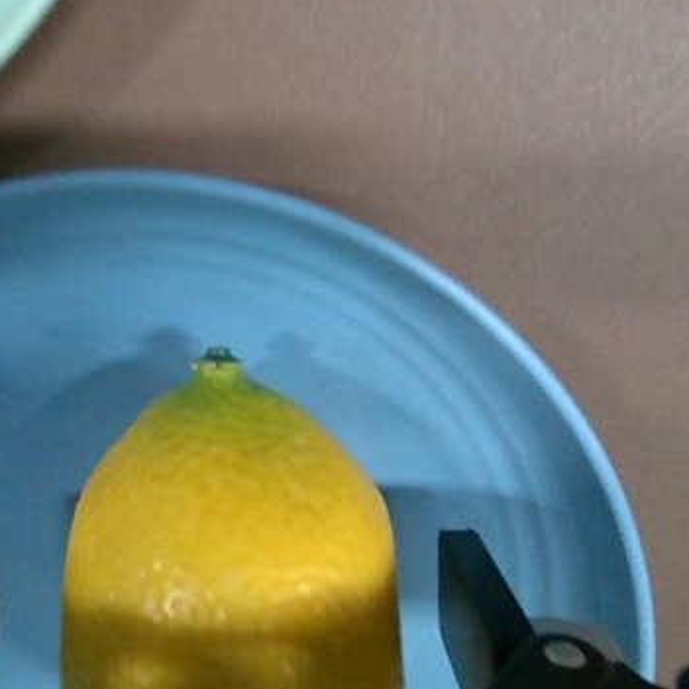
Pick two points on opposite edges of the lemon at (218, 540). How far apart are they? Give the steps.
Physical span ≈ 5.4 cm
Endpoints: (67, 540), (395, 540)
Span in the image = 395 − 67 = 328 px
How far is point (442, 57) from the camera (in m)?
0.15
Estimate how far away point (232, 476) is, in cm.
11.7
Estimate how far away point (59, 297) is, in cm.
15.4
